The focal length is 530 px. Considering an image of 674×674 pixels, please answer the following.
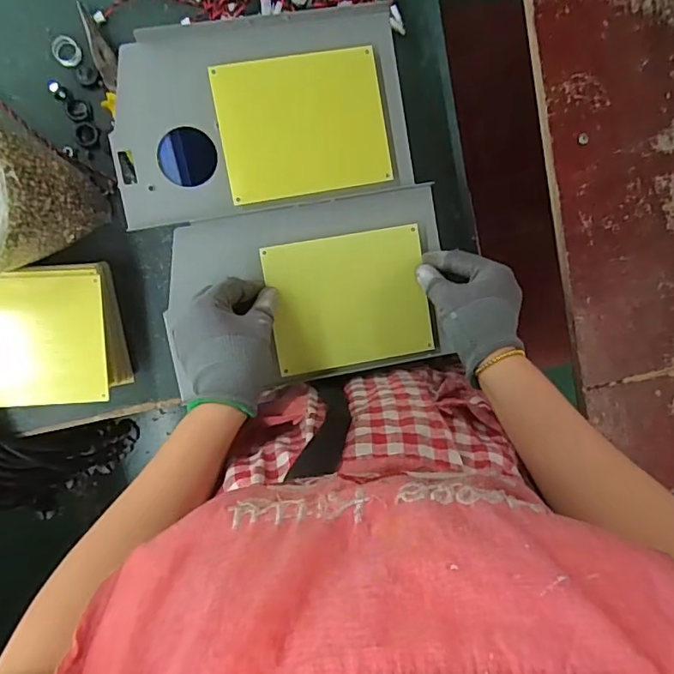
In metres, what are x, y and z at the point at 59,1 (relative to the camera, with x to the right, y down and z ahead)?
(-0.283, -0.342, 0.538)

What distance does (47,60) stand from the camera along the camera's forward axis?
1.780ft

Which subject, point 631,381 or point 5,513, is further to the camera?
point 5,513

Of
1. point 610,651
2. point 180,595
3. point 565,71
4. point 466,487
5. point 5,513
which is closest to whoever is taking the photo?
point 610,651

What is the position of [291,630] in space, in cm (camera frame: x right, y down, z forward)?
(-1.6, 10.3, 18.4)

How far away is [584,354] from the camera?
0.57 meters

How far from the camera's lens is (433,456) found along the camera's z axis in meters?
0.38

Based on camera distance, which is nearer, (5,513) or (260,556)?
(260,556)

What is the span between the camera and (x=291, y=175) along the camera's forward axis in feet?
1.64

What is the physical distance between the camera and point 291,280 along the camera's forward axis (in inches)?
19.75

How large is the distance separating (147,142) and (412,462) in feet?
1.20

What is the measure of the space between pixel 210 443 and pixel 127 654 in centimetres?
21.8

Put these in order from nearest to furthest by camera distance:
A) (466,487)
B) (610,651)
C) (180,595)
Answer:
1. (610,651)
2. (180,595)
3. (466,487)

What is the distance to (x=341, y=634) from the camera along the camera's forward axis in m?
0.18

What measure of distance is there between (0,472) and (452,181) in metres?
0.61

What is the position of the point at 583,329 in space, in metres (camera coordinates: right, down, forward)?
(0.265, -0.008, 0.568)

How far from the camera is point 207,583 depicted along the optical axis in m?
0.20

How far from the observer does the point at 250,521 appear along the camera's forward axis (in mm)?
227

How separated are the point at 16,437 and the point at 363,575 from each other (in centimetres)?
52.4

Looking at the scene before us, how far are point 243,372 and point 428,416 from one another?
150 mm

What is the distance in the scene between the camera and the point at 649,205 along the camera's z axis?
0.56m

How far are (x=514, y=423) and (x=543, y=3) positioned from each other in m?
0.41
